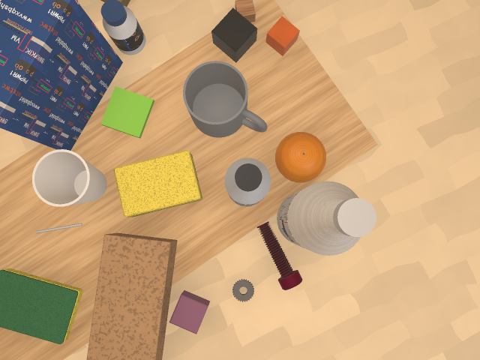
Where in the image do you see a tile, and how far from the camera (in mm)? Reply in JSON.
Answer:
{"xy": [127, 112], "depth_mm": 653}

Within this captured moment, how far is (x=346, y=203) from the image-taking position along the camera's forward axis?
0.349m

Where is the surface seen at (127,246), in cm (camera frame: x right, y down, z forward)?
(-14.4, 8.5, 58.1)

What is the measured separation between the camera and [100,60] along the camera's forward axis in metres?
0.600

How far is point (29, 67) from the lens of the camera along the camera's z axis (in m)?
0.463

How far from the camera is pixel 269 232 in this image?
624 millimetres

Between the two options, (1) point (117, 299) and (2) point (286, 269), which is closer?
(1) point (117, 299)

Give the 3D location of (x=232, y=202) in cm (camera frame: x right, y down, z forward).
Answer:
(-1.1, 3.3, 65.0)

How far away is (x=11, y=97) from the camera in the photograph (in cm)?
46.1

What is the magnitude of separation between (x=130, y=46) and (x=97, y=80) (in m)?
0.069

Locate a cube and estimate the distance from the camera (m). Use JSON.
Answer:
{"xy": [190, 311], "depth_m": 0.599}

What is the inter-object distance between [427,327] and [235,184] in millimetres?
357

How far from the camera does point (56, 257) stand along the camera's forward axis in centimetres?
64.4

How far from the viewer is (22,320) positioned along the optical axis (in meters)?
0.611

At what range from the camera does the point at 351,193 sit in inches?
17.72

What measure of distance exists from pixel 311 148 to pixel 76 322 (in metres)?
0.407

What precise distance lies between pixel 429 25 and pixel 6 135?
25.40 inches

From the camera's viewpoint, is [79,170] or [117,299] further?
[79,170]

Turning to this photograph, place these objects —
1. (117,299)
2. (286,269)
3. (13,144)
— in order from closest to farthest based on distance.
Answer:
(117,299), (286,269), (13,144)
